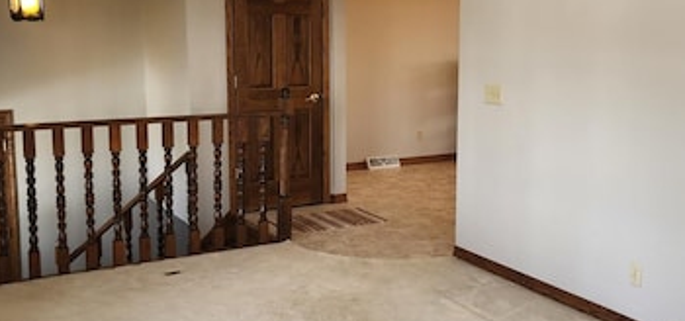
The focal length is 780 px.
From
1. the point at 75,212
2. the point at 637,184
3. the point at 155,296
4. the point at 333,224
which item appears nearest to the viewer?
the point at 637,184

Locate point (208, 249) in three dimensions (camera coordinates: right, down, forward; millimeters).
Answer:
(-966, 645, 5806)

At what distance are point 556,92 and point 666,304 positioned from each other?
1.21m

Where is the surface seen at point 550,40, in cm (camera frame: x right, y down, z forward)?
(111, -64, 408)

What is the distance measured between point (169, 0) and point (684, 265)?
4299 mm

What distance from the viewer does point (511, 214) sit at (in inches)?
177

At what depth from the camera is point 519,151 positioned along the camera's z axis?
440 cm

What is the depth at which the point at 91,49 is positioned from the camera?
6741mm

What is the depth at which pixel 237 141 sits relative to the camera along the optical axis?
5353 mm

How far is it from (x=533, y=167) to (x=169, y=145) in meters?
2.28

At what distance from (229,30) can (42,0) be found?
1.54m

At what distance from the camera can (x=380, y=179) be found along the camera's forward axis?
7.52 meters

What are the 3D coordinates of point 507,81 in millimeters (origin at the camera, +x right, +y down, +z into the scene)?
(948, -454, 4429)

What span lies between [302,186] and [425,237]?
142 centimetres

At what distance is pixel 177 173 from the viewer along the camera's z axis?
624 centimetres

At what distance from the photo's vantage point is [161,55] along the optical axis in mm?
6480

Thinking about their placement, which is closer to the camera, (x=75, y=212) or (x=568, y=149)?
(x=568, y=149)

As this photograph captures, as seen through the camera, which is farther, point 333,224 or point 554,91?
point 333,224

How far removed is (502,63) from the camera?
14.6ft

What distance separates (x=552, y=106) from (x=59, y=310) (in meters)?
2.76

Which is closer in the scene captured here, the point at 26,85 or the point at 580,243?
the point at 580,243

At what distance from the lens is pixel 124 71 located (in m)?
6.86

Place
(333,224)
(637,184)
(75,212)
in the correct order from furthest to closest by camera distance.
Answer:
1. (75,212)
2. (333,224)
3. (637,184)
